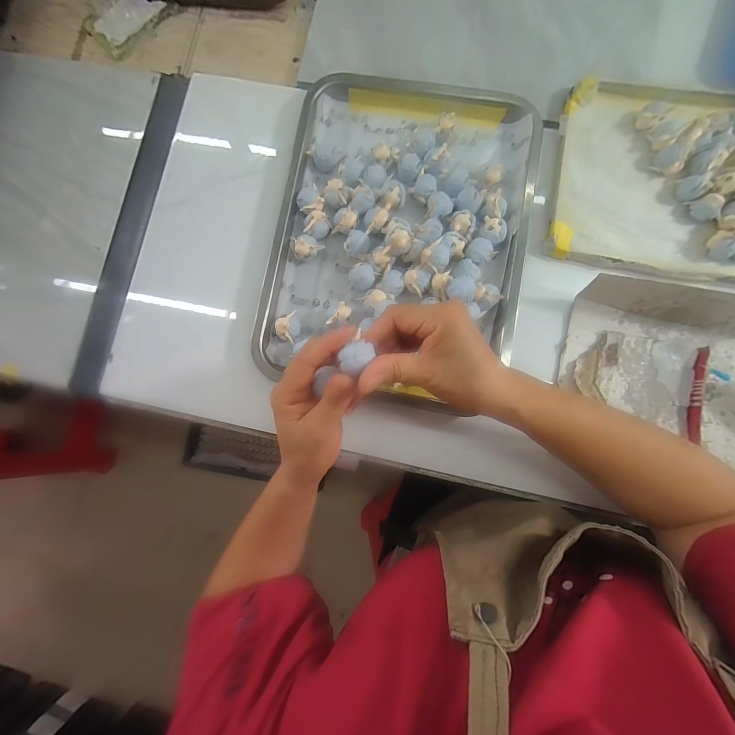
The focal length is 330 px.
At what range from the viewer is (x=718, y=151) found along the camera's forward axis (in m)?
0.34

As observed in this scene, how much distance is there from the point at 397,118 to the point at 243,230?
0.723 ft

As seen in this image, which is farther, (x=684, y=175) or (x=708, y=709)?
(x=684, y=175)

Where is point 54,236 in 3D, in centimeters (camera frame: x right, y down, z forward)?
(-37.3, -15.6, 39.9)

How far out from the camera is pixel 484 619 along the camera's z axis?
0.686ft

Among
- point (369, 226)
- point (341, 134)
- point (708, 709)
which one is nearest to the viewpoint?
point (708, 709)

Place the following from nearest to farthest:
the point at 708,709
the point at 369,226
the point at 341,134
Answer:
the point at 708,709 → the point at 369,226 → the point at 341,134

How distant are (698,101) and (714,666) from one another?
50.9 cm

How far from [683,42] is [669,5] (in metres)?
0.05

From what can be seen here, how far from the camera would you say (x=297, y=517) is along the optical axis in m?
0.30

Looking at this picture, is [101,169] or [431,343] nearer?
[431,343]

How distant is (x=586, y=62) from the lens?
0.38 metres

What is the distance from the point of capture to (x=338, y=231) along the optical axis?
0.37 metres

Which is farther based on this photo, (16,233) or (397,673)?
(16,233)

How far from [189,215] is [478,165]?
33.3 centimetres

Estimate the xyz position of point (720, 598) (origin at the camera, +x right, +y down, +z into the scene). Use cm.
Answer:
(22.3, 14.6, 21.2)

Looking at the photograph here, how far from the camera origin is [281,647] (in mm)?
234

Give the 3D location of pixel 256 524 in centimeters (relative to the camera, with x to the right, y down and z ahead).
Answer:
(-10.2, 14.4, 30.8)

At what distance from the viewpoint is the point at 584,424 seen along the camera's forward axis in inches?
9.58

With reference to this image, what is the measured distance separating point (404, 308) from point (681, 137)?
15.21 inches

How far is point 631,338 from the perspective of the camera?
0.34m

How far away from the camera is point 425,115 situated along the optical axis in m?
0.38

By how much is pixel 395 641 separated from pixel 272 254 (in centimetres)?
35.1
